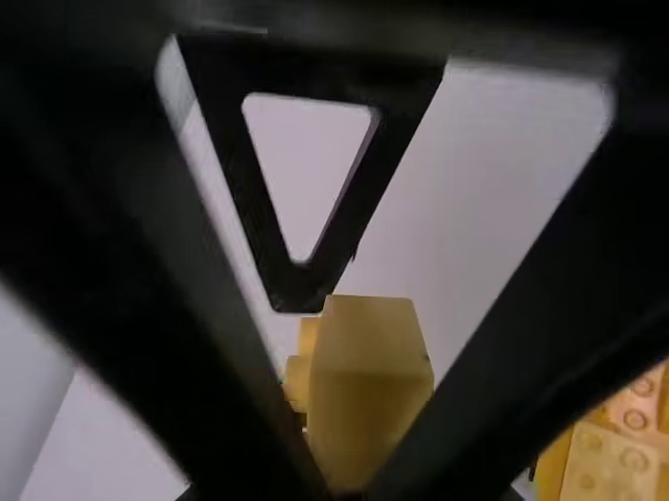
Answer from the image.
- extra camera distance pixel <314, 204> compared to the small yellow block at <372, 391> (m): 0.278
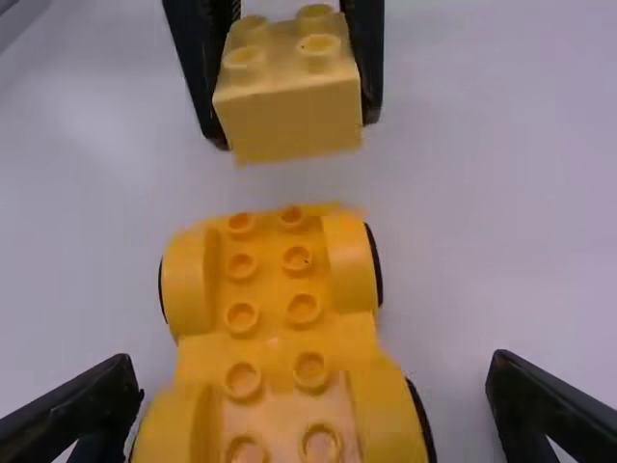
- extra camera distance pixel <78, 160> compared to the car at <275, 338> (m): 0.090
